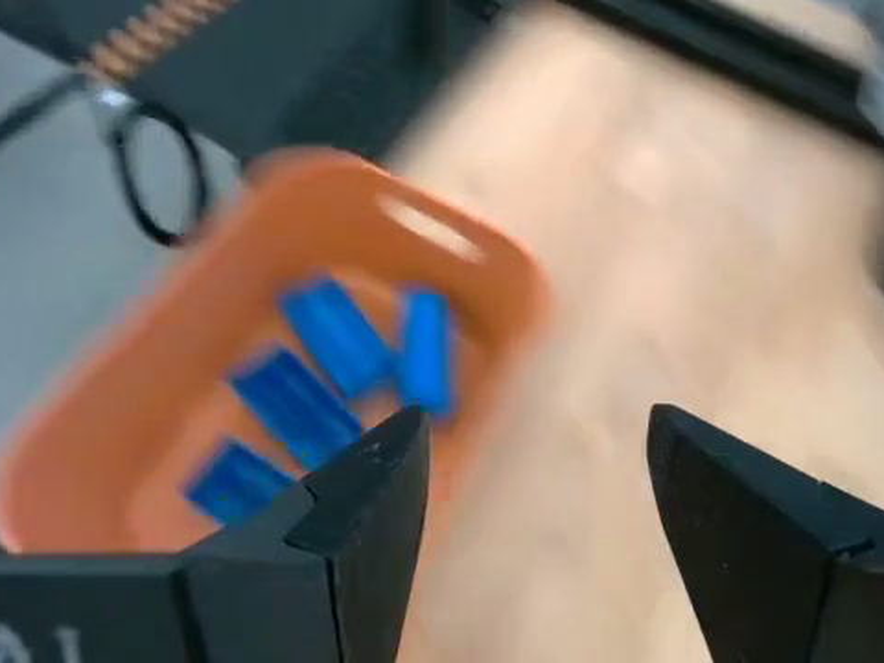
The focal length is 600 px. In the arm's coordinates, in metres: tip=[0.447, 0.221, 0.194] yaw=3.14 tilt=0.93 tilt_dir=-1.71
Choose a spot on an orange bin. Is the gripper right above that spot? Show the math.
Orange bin: pixel (111, 406)
Going straight down, the gripper lands at: (438, 604)
Gap right in the image ≈ -0.136 m
Gap up in the image ≈ 0.060 m
Image right, in the arm's axes = (cos(yaw), sin(yaw)) = (cos(3.14), sin(3.14)) = (-1.000, 0.002)
Image up, in the arm's axes = (-sin(yaw), cos(yaw)) = (-0.002, -1.000)
Move = gap right × image right + gap up × image up = -0.136 × (-1.000, 0.002) + 0.060 × (-0.002, -1.000) = (0.136, -0.060) m
Target = tip + move = (0.447, 0.221) + (0.136, -0.060) = (0.583, 0.161) m
Length of the move = √(0.136² + (-0.060)²) = 0.149 m
Lined up (within 0.02 m)? 0.149 ≥ 0.02, so no
